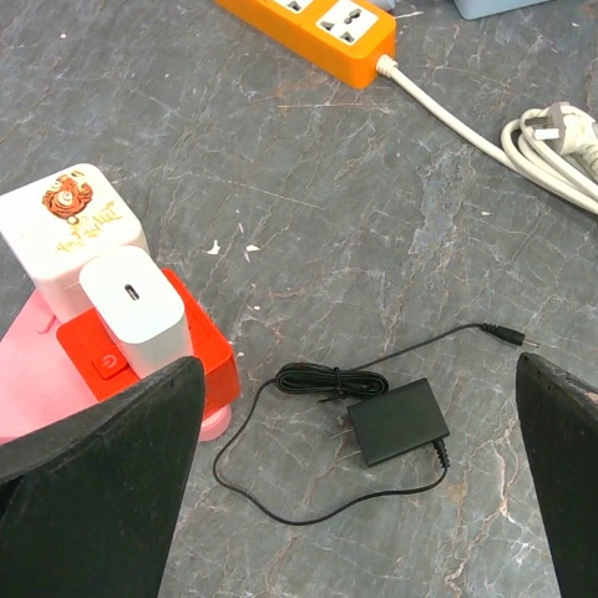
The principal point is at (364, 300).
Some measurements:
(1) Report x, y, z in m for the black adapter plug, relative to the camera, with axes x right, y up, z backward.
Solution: (0.018, -0.065, -0.295)
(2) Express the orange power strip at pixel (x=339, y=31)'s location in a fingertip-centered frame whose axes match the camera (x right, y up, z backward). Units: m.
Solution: (-0.016, 0.211, -0.234)
